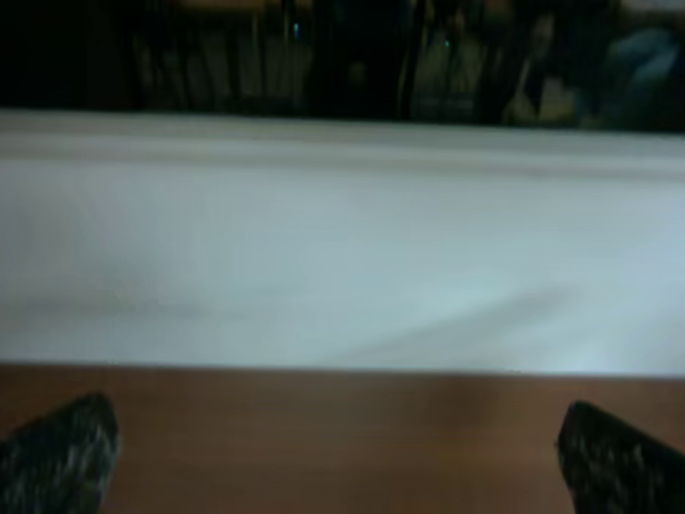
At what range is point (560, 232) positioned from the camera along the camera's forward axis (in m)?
0.55

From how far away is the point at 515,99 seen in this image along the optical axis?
1.651ft

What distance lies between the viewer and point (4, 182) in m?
0.49

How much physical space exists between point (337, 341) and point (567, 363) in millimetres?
364

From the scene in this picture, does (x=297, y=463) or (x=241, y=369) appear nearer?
(x=297, y=463)

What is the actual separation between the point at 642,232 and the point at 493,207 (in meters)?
0.20

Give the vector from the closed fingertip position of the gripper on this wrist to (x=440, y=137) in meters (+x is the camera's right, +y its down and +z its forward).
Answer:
(0.103, -0.159, 0.392)

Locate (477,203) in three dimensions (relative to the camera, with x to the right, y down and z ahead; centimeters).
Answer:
(15.2, -6.0, 52.0)

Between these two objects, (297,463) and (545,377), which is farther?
(545,377)

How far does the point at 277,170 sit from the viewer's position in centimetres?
49.0

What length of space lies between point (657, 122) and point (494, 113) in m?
0.19

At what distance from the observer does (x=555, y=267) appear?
58.7 centimetres

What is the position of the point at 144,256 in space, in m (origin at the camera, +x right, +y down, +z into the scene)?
(-0.242, -0.001, 0.570)

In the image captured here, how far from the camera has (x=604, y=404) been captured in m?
0.69

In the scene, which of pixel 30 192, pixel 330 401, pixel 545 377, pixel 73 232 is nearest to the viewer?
pixel 30 192

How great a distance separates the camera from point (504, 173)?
19.49 inches

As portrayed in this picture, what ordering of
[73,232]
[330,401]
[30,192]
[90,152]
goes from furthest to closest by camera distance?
[330,401] > [73,232] > [30,192] > [90,152]

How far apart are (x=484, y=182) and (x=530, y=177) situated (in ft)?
0.16

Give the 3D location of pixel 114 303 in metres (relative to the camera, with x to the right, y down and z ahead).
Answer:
(-0.308, 0.063, 0.628)

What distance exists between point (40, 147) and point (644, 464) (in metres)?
0.55

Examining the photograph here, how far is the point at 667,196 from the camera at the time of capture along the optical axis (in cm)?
51.7

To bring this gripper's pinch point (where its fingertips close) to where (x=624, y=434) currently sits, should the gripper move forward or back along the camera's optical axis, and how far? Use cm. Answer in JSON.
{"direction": "back", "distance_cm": 1.8}

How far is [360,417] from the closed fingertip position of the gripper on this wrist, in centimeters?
60.4

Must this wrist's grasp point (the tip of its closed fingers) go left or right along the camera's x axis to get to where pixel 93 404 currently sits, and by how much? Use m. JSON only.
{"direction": "left", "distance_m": 0.047}

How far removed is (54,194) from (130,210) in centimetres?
7.9

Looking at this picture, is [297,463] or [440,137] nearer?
[440,137]

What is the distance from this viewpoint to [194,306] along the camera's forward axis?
63.2 cm
